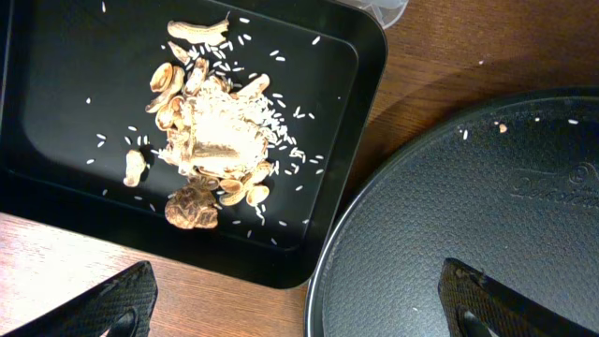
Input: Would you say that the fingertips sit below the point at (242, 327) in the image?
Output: No.
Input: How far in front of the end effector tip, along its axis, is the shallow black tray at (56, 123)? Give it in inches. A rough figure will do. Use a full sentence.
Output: Counting only the direction the gripper points, the shallow black tray at (56, 123) is ahead of the jaw tips by 6 in.
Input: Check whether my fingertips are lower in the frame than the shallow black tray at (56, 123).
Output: Yes.
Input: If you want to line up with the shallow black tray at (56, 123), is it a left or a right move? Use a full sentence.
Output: The lateral correction needed for the shallow black tray at (56, 123) is to the left.
